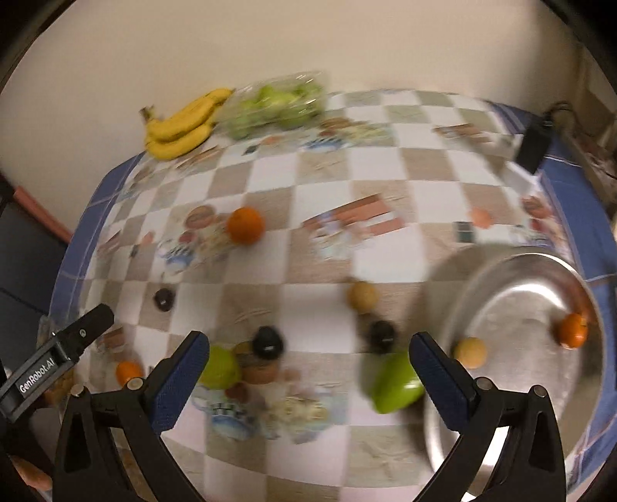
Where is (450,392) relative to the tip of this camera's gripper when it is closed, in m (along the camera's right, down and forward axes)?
(0.050, 0.008, -0.066)

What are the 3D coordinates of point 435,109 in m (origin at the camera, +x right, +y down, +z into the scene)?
(0.212, -0.259, 0.288)

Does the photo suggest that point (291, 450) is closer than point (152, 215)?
Yes

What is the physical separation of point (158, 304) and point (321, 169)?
0.824 feet

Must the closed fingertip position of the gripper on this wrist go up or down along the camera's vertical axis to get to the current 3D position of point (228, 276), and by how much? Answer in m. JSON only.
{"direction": "up", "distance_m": 0.025}

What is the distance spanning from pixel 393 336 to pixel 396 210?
5.15 inches

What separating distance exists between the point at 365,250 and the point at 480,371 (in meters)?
0.156

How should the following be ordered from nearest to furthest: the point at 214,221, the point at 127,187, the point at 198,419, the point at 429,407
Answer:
the point at 429,407
the point at 198,419
the point at 214,221
the point at 127,187

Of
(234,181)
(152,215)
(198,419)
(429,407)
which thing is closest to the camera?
(429,407)

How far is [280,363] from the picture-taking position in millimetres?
192

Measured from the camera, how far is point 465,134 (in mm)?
255

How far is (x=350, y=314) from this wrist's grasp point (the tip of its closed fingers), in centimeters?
7.7

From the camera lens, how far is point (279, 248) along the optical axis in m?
0.241

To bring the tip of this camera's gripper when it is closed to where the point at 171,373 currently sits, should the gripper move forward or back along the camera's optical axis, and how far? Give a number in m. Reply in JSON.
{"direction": "back", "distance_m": 0.059}

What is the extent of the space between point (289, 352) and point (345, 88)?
0.451 m

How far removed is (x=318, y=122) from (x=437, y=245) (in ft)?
0.875

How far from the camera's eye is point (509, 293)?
16.0cm

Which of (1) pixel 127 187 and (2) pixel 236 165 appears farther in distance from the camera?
(1) pixel 127 187

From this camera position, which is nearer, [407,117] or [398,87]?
[407,117]

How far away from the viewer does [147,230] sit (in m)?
0.315

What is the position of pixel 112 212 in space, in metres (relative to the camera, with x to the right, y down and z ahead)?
(-0.439, -0.119, 0.387)

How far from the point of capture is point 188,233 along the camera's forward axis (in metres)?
0.285

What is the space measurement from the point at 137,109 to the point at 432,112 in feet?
2.118

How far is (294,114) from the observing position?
0.999 feet

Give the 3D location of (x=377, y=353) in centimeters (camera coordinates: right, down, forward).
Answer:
(5.7, 7.2, 17.8)

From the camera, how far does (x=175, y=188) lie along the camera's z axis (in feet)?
1.109

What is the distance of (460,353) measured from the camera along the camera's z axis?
0.147 metres
